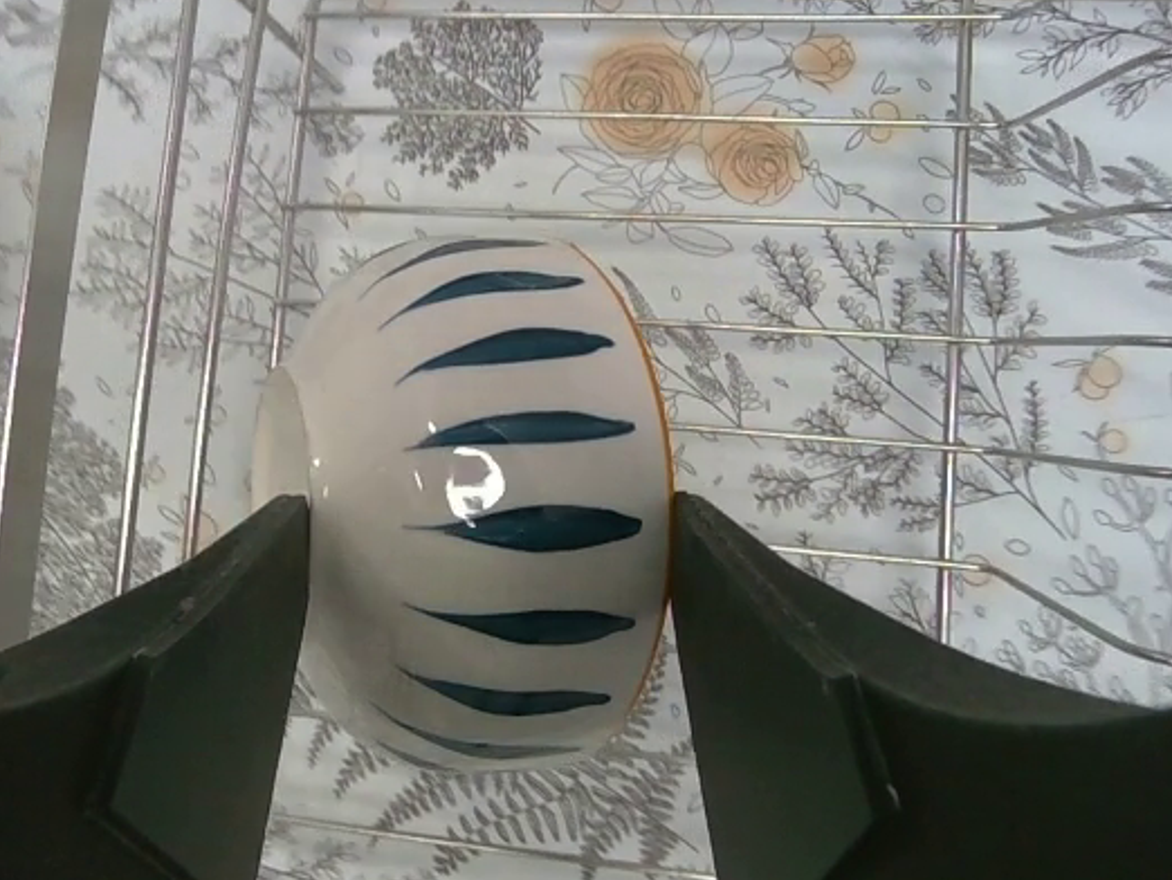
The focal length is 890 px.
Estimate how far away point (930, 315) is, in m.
0.264
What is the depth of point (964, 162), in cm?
26.7
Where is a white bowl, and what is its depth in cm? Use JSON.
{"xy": [461, 414], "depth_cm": 13.8}
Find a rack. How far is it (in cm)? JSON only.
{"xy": [971, 5], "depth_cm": 27.1}
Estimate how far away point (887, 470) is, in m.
0.261
